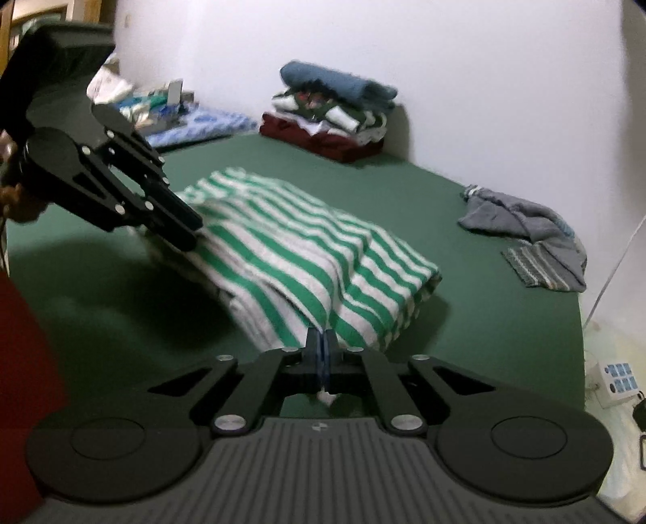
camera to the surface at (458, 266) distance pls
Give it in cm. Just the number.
37.5

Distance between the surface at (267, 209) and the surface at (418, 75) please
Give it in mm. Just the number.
577

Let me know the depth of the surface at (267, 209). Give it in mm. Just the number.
276

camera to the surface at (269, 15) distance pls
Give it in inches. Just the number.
28.0

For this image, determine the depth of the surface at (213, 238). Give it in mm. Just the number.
226

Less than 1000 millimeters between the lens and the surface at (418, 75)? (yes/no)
Yes

